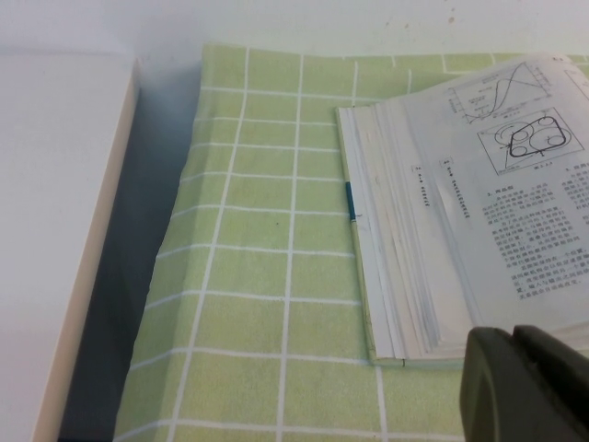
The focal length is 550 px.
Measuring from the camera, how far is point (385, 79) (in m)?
0.527

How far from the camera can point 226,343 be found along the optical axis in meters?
0.297

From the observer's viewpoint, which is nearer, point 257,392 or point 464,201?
point 257,392

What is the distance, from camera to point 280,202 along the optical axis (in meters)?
0.393

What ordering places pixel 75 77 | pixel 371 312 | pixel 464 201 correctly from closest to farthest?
1. pixel 371 312
2. pixel 464 201
3. pixel 75 77

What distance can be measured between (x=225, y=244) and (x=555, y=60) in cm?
31.0

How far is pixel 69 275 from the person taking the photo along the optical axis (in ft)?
1.123

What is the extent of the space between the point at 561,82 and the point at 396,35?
0.625 feet

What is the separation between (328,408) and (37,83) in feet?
1.391

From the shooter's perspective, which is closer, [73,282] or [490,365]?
[490,365]

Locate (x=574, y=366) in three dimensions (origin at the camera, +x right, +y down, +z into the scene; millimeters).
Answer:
(47, 23, 92)

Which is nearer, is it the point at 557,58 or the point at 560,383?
the point at 560,383

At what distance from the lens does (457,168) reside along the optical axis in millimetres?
392

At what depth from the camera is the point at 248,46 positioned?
564 mm

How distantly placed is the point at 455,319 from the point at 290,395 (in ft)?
0.317

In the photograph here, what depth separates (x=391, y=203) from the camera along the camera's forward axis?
38.3 cm

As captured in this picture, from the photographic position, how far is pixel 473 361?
0.107 m

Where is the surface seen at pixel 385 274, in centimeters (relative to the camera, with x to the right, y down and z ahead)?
(5.6, 2.8, 33.1)

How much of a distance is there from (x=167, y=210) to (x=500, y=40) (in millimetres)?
427

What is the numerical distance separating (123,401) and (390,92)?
0.359m

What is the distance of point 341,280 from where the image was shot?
0.333 m

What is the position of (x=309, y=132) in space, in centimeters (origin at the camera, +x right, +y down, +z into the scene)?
(1.6, -8.1, 46.7)

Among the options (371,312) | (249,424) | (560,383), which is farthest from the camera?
(371,312)
